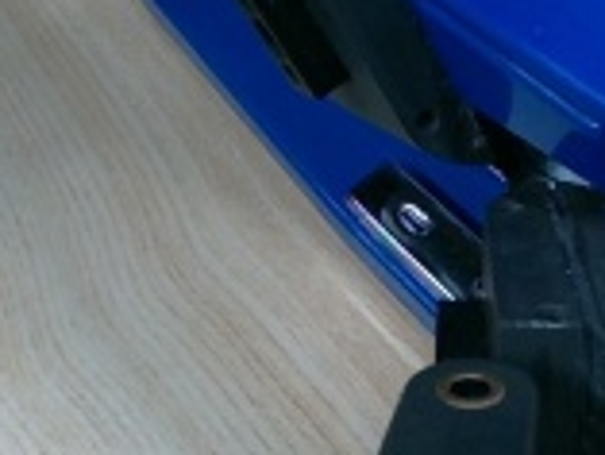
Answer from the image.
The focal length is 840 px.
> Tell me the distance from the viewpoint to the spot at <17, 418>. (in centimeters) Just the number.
14.6
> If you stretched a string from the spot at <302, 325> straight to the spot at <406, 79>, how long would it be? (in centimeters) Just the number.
5.4
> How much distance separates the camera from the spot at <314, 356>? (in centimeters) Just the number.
13.5
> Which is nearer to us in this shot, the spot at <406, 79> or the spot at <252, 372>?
spot at <406, 79>
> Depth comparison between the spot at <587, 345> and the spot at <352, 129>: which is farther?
spot at <352, 129>
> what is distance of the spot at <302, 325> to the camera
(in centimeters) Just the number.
13.8
